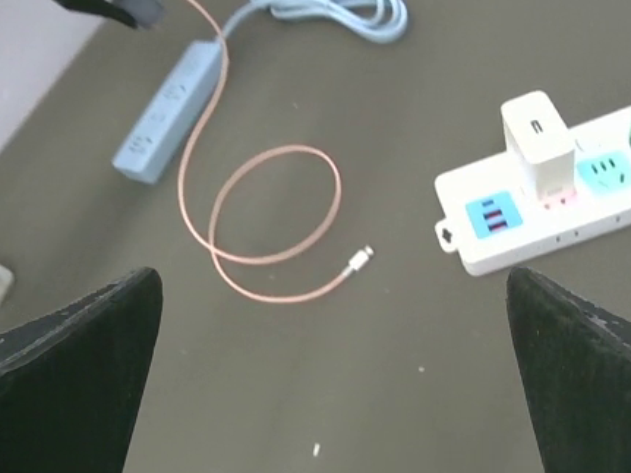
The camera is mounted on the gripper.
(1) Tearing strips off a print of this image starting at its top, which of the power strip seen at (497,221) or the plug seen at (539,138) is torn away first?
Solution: The plug
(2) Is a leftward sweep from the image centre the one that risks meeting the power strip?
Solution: No
